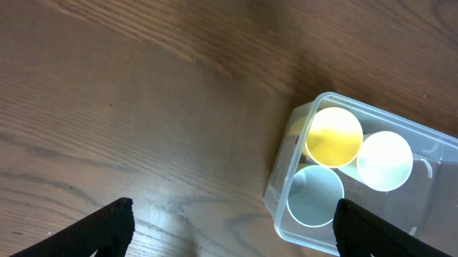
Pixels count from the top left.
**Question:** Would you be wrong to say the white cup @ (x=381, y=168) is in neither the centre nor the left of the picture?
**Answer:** No

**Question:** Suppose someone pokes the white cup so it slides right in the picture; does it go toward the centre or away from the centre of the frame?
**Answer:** Away from the centre

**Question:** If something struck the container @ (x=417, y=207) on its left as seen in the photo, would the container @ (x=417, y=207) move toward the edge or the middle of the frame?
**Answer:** The edge

